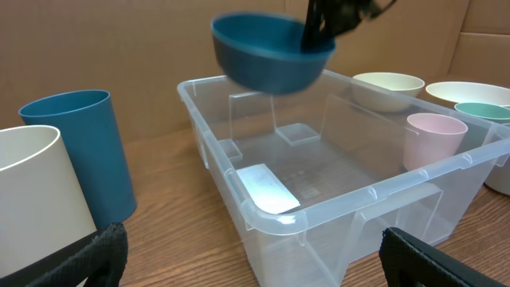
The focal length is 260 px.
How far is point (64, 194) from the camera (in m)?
0.221
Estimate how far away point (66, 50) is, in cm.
46.3
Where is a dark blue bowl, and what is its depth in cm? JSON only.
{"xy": [260, 58], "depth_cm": 24.9}
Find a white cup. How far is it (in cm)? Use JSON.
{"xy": [46, 220], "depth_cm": 20.6}
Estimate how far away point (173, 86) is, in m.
0.565
